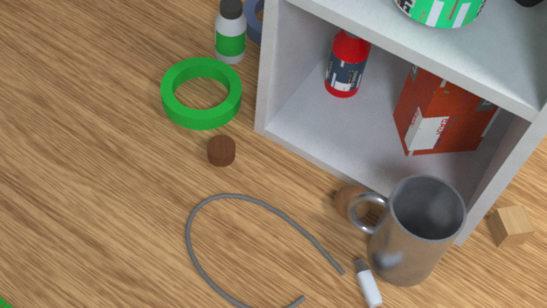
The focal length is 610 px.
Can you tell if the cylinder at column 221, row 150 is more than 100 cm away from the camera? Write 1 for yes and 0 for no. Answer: 0
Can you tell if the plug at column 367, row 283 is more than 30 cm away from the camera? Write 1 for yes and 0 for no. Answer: 1
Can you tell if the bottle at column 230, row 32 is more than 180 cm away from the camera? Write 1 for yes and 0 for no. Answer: 0
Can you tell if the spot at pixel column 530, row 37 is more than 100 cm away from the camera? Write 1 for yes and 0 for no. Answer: 0
